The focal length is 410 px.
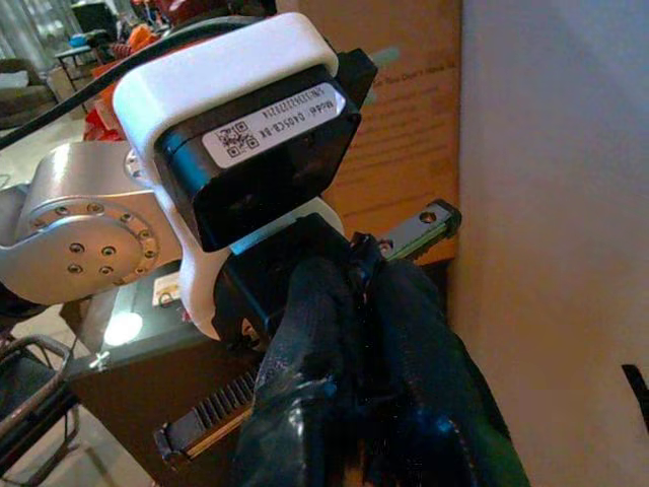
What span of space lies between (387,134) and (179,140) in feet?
1.336

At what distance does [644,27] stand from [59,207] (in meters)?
0.332

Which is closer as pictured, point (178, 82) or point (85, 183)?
point (178, 82)

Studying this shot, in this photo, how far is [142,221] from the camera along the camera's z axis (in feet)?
0.557

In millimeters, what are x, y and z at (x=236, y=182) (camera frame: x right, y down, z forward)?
(-18, -12, 88)

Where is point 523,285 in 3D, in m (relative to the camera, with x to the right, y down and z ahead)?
(0.223, 0.053, 0.448)

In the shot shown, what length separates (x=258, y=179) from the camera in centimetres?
9.3

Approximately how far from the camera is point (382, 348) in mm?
68

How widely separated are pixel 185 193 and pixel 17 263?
12.5 centimetres

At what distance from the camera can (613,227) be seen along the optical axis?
310 mm

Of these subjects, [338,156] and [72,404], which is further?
[72,404]

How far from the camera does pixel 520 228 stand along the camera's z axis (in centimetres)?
42.4

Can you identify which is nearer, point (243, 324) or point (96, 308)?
point (243, 324)

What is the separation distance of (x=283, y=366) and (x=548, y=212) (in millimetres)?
384

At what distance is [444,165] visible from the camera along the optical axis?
495 mm

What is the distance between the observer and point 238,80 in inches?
3.48

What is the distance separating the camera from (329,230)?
13.3 centimetres
